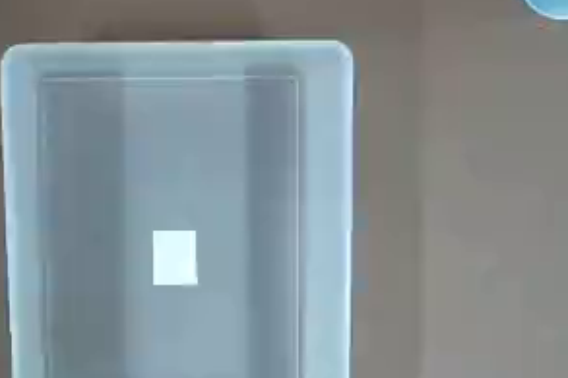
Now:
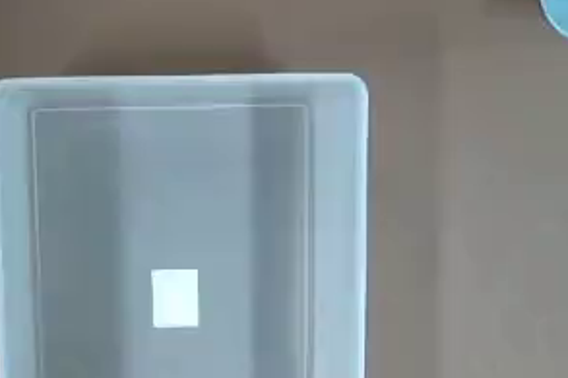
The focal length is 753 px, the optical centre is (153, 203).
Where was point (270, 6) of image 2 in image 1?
out of view
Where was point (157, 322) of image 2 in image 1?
[158, 281]
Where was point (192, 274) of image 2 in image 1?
[190, 235]
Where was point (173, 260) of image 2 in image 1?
[173, 222]
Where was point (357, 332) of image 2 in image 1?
[344, 282]
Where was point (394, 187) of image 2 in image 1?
[380, 154]
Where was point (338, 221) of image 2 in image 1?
[326, 182]
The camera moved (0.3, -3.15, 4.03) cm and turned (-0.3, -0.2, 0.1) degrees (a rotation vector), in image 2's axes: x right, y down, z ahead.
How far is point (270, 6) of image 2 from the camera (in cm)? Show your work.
Same point in image 1: out of view, so can't triangulate
Depth ≈ 55.9 cm
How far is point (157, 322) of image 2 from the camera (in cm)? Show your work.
Same point in image 1: (158, 281)
Lens distortion: small
Corrected for the turn = (158, 281) rotated by (0.3, 0.2, -0.1) degrees = (161, 277)
Shift in y = 277 − 322 = -45 px
Pixels from centre = 277 − 203 = 74 px
Depth = (focal length × move down − pixels from centre × move ahead) ÷ shift = (753 × (-3.15) − 74 × 4.03) ÷ (-45) = (-2371.95 − 298.22) ÷ (-45) = -2670.17 ÷ (-45) = 59.3 cm
